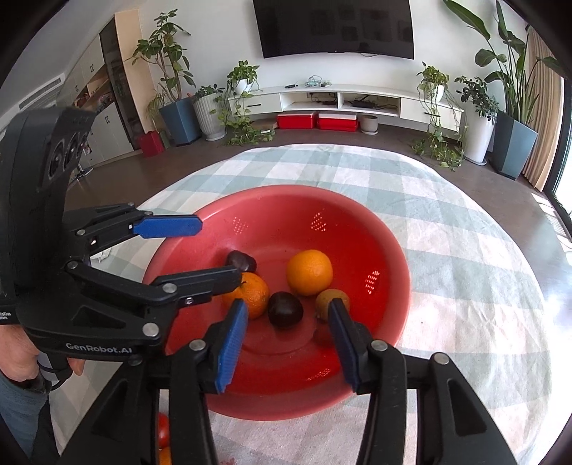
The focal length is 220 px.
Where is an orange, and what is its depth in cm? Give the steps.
Location: (308, 270)
Edge pixels: (287, 278), (332, 266)
Apparent span = sqrt((332 - 287)**2 + (278 - 266)**2) = 47 px
Actual span ~ 3.7 cm
Distance from the camera = focal length * actual span / apparent span = 220 * 3.7 / 47 = 17.3 cm
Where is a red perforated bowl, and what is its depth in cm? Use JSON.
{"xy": [286, 375], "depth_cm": 12.9}
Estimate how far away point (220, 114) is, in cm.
179.2
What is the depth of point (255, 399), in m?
0.088
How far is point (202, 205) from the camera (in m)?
0.306
